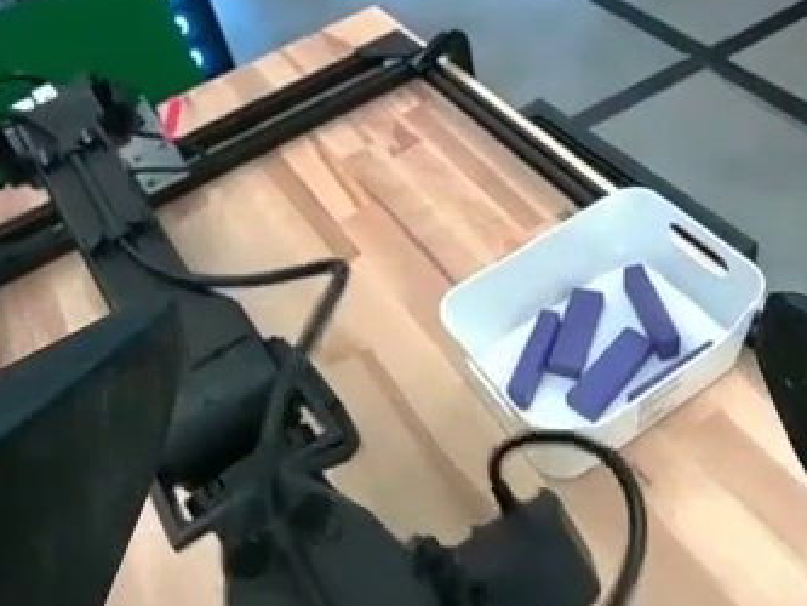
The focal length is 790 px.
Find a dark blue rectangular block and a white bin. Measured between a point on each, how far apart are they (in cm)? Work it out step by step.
Dark blue rectangular block: pixel (621, 359), depth ≈ 57.3 cm
White bin: pixel (626, 231), depth ≈ 61.7 cm
Difference across the image ≈ 9.3 cm
Depth difference = 61.7 − 57.3 = 4.4 cm
Straight-line distance = √(difference across the image² + depth difference²) = √(9.3² + 4.4²) = 10.3 cm
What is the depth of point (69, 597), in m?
0.078
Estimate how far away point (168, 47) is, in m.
1.782
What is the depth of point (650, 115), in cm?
208.0
